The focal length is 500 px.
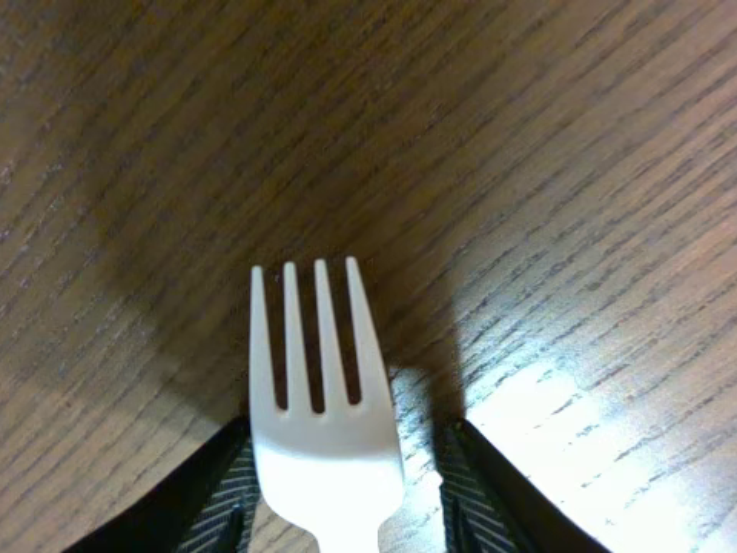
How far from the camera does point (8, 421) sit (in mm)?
93

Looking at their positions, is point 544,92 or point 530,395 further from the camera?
point 530,395

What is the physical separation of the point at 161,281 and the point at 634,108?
78 millimetres

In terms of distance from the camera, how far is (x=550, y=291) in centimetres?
8.4

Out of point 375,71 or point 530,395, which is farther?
point 530,395

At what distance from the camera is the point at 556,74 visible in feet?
0.232

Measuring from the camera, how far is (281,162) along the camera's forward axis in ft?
0.246

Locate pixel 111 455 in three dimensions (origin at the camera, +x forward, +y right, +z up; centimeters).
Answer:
(9.6, -5.1, -3.5)

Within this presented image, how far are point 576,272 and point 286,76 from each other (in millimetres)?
55

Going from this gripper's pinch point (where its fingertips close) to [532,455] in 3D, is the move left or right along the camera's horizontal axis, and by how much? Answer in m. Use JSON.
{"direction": "right", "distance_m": 0.036}

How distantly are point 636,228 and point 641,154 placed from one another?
12 millimetres

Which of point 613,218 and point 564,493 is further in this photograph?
point 564,493

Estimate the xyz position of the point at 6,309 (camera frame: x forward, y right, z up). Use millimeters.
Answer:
(84, -63, -6)

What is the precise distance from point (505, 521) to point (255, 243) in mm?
54

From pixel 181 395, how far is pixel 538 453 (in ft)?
0.225

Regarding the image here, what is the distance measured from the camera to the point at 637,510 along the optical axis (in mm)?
103

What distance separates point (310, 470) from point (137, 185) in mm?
54

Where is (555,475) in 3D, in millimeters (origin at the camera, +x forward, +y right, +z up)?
(99, 37, -39)

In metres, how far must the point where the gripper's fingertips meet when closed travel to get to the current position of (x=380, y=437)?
0.015

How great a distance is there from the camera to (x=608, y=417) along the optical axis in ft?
0.308

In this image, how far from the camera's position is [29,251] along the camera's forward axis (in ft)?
0.261

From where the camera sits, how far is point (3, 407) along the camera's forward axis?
92 millimetres

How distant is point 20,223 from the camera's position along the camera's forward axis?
78 millimetres

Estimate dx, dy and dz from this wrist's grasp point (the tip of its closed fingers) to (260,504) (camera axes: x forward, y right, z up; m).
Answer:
(0.006, -0.018, -0.012)
